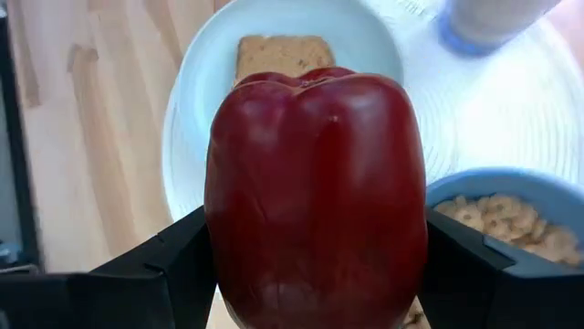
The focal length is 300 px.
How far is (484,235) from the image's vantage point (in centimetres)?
7.6

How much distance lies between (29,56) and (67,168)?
153 millimetres

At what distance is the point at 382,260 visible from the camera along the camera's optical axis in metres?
0.072

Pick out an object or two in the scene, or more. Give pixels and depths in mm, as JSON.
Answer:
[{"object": "pale green-white plate", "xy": [197, 82], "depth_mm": 292}, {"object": "red apple", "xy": [314, 197], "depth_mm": 68}]

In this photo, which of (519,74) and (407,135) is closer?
(407,135)

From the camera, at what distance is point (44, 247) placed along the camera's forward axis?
29.3cm

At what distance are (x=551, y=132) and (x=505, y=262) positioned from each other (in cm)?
25.1

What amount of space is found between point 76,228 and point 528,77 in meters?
0.442

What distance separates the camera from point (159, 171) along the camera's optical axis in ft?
0.955

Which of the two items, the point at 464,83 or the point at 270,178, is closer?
the point at 270,178

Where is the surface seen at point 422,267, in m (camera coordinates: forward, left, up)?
(0.080, -0.035, -0.028)

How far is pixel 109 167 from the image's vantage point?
0.986ft

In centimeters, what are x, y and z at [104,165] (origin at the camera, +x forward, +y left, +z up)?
(30.2, 19.2, 0.0)

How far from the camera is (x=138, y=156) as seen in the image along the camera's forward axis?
0.981 feet

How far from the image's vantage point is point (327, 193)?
6.7 centimetres

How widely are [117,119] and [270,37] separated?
7.17 inches

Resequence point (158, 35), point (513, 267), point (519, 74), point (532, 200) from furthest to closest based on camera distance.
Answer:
point (158, 35) → point (519, 74) → point (532, 200) → point (513, 267)

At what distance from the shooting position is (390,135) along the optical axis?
68 mm
